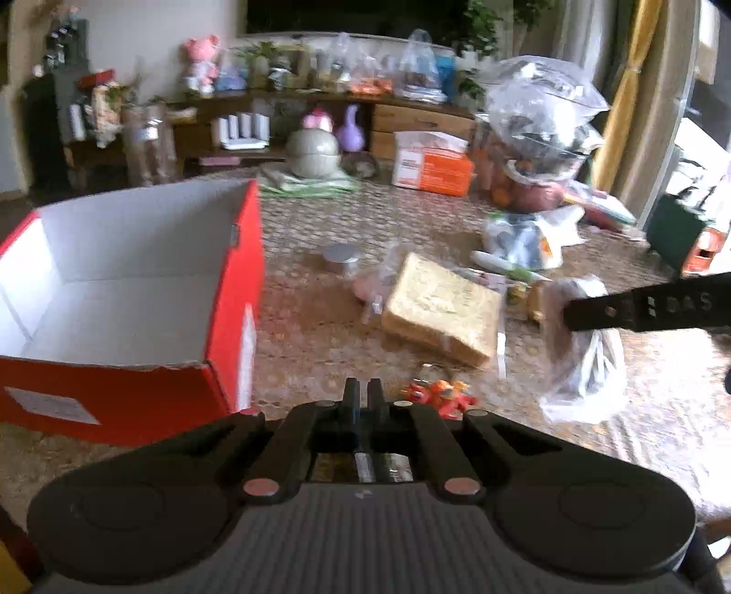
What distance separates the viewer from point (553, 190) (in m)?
0.53

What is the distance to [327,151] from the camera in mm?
519

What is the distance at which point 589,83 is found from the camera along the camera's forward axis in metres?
0.36

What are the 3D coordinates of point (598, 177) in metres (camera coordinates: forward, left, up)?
(1.380, -1.225, 0.657)

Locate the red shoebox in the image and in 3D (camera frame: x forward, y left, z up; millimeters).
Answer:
(137,293), at (314, 243, 12)

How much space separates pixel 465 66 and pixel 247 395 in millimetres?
1991

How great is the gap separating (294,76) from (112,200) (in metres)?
1.74

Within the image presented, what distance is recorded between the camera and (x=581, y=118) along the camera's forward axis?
16.15 inches

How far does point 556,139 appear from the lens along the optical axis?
1.521 feet

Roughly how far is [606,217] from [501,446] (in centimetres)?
73.1

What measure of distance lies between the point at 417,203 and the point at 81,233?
48.5 cm

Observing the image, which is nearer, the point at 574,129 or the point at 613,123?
the point at 574,129

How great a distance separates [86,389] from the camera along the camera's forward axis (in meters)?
0.14

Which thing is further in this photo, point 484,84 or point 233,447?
point 484,84

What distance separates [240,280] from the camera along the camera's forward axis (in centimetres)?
22.5

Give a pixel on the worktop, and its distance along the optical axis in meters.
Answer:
[311,320], 0.316 meters

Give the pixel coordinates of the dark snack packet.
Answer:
(373, 466)

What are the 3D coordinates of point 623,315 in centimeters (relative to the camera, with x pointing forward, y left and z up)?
(11.5, -11.1, -0.5)

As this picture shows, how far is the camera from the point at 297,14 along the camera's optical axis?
51.97 inches

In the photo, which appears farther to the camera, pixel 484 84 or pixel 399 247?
pixel 484 84
